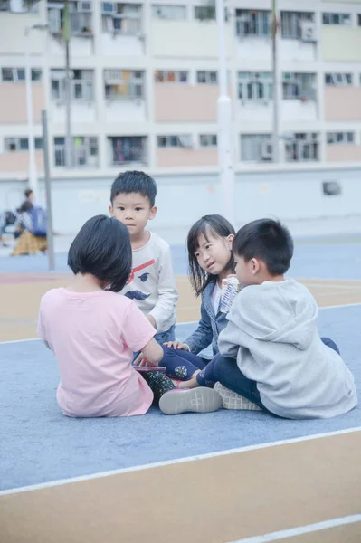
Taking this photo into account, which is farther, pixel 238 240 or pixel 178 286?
pixel 178 286

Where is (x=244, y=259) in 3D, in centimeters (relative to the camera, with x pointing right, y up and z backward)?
(31, 6, -539)

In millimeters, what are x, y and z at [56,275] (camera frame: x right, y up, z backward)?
(-1827, -60, -16625)

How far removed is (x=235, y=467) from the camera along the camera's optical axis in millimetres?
4410

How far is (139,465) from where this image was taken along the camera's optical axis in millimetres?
4488

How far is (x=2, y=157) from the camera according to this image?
143ft

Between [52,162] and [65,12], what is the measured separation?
19.5ft

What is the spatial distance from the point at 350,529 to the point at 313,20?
160ft

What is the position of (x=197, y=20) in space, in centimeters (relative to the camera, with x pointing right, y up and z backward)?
(73, 1059, -4759)

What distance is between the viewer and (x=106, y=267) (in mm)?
5348

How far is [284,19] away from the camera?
50.2 m

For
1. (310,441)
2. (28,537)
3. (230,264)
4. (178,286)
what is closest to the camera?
(28,537)

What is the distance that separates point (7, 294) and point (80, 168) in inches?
1289

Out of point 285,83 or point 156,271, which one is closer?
point 156,271

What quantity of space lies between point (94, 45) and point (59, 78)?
206 centimetres

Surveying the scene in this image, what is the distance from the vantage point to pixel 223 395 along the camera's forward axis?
224 inches

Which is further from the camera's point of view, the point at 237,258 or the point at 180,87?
the point at 180,87

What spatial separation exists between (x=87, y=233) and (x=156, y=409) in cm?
105

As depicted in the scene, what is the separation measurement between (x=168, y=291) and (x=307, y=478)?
95.6 inches

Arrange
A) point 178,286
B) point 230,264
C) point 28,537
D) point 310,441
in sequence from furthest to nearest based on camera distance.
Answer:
1. point 178,286
2. point 230,264
3. point 310,441
4. point 28,537

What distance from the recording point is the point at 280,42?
1956 inches

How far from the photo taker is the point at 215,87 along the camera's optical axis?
48.3 metres

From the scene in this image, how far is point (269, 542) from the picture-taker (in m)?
3.47
